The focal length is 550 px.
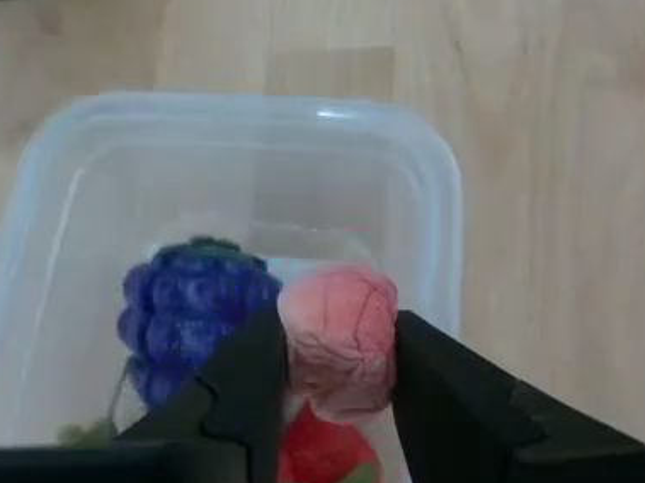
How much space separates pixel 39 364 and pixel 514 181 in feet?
0.525

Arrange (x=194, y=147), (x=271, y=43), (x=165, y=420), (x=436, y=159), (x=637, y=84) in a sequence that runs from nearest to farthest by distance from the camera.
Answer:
(x=165, y=420), (x=436, y=159), (x=194, y=147), (x=637, y=84), (x=271, y=43)

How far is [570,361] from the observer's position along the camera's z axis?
6.66 inches

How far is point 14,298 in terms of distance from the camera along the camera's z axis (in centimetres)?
14.7

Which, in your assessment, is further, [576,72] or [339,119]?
[576,72]

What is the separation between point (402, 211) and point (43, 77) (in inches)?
6.32

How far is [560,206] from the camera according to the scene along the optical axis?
18.3cm

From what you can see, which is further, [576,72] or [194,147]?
[576,72]

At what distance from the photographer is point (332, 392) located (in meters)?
0.096

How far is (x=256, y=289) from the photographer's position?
14.3 cm

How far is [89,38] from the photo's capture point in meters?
0.229

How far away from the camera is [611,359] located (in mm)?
168

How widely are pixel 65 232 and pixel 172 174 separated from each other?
0.122ft

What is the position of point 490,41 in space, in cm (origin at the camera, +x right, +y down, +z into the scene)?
(6.1, -7.3, 20.4)

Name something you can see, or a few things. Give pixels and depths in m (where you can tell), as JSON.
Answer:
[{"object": "clear box", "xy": [416, 187]}, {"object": "pink fruit", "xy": [339, 337], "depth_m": 0.094}]

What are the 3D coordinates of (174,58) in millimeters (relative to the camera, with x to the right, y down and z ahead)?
(-60, -74, 220)

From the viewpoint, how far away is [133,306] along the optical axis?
142mm
